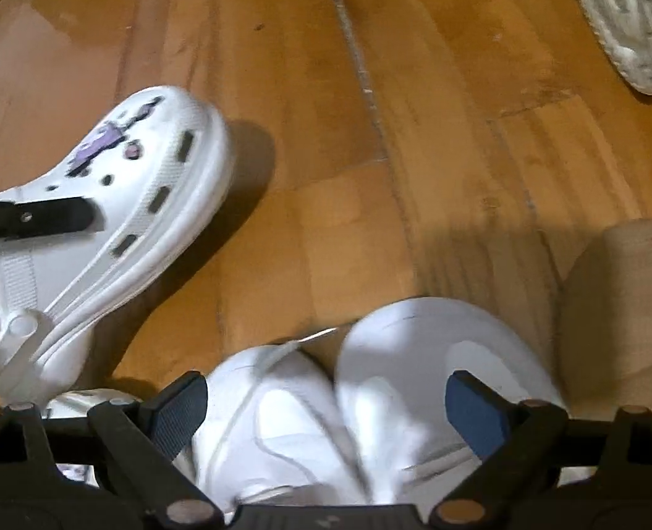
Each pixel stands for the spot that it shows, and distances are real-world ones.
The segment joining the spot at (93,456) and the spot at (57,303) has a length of 7.4in.
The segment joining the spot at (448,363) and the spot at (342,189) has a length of 6.1in.
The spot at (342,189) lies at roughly 12.3in from the camera.
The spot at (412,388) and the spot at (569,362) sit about 3.0in from each other.
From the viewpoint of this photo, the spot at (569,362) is 7.6in away.
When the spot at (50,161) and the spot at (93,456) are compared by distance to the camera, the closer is the spot at (93,456).
